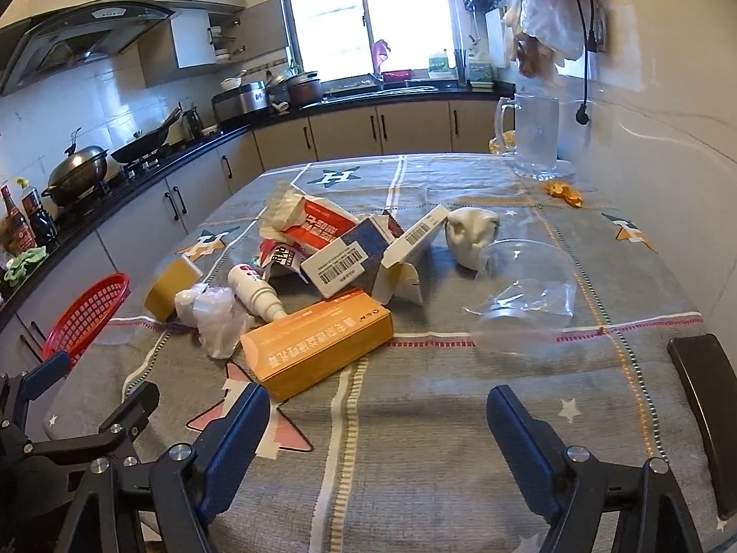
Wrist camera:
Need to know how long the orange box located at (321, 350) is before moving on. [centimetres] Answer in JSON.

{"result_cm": 10.6}

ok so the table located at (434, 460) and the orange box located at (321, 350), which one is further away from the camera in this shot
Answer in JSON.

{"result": "orange box"}

